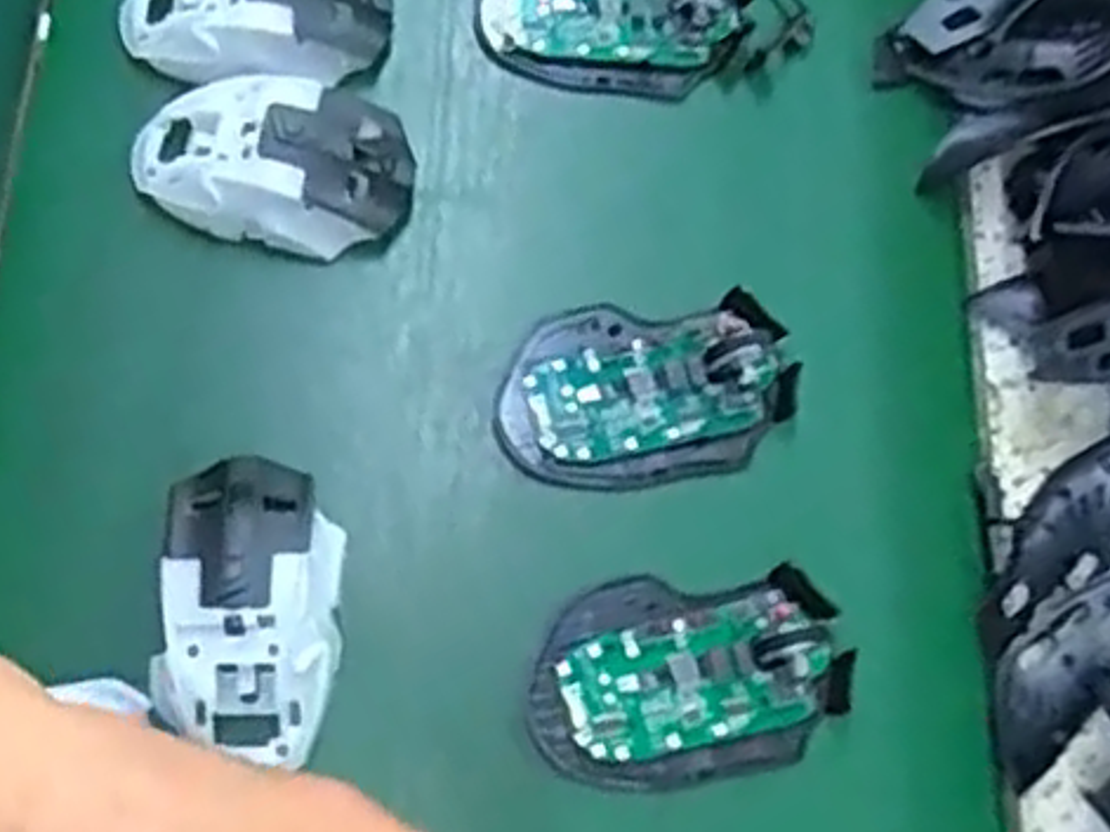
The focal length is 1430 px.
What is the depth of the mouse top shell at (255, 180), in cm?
59.3
